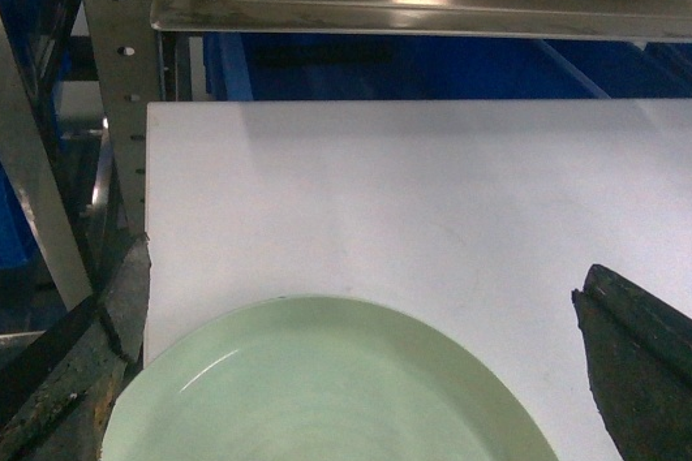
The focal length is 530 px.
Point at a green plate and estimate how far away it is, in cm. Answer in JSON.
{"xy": [314, 397], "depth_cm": 22.7}
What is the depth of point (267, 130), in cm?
33.7
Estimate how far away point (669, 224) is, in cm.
33.2
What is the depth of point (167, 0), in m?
0.316
